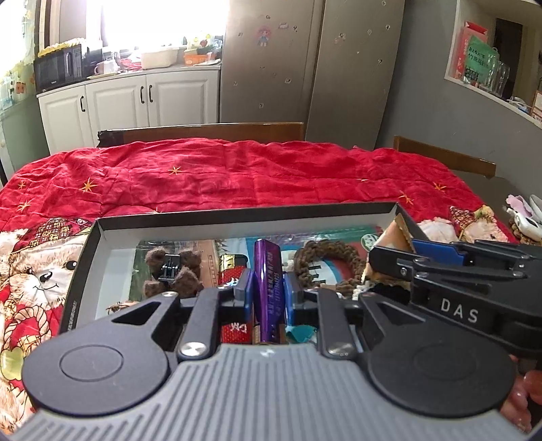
[request] Depth estimate for pixel (125, 211), please. Tell me briefly.
[reply] Approximately 268 mm.
[request] Let me check the distance from pixel (188, 109) to pixel (271, 106). Tell me briefly.
[reply] approx 590 mm
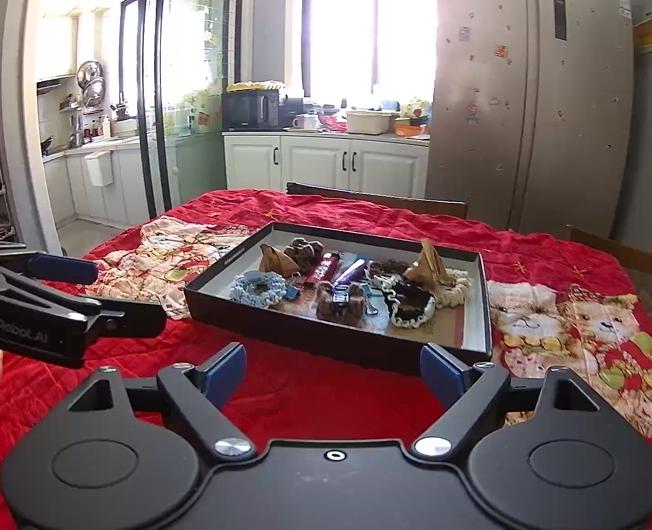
[request] Depth estimate for the steel refrigerator at (528, 113), please. Tell me briefly.
[reply] Approximately 1117 mm.
[request] Let me check the distance from the microwave at (251, 109) to pixel (243, 21). Tell me briefly.
[reply] approx 818 mm
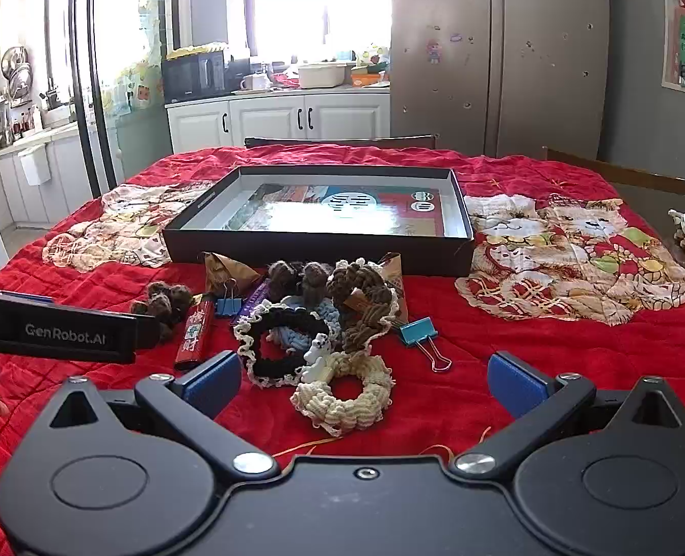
[request] Depth estimate for the blue binder clip at (422, 335), please. Tell me briefly.
[reply] Approximately 279 mm.
[request] Let me check the distance from the shallow black box at (318, 251) to the blue binder clip at (422, 335). Tell me briefly.
[reply] approx 133 mm
